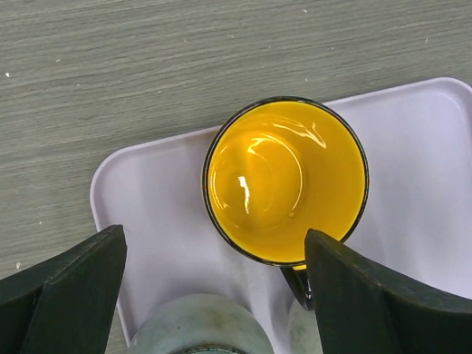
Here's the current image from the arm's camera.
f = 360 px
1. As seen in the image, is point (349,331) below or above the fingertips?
Point (349,331) appears below the fingertips in the image.
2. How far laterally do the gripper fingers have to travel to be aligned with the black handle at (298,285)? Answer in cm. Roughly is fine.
Maybe 5 cm to the right.
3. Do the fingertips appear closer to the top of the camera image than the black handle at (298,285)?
Yes.
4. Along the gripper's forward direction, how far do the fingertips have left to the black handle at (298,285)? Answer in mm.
8 mm.
